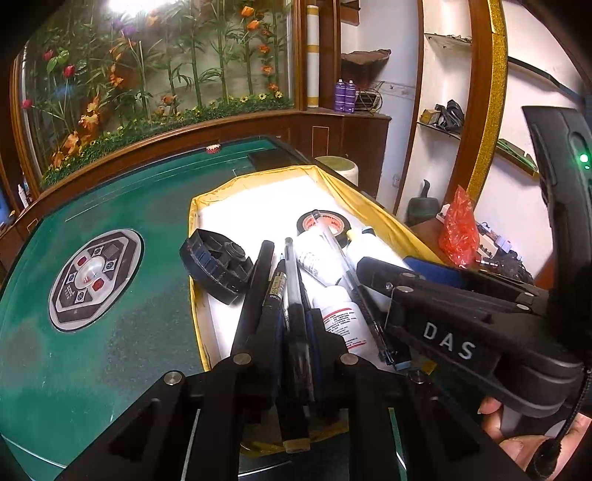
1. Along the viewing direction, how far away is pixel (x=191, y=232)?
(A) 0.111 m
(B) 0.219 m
(B)
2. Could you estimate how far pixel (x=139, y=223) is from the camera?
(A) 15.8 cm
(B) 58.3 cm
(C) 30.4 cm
(C)
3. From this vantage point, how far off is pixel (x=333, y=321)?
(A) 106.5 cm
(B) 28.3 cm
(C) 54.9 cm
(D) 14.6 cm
(D)
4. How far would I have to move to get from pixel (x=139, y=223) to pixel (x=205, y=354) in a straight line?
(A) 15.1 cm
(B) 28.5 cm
(B)
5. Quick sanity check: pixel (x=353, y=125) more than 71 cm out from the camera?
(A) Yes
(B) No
(A)
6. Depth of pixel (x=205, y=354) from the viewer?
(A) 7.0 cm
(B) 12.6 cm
(B)
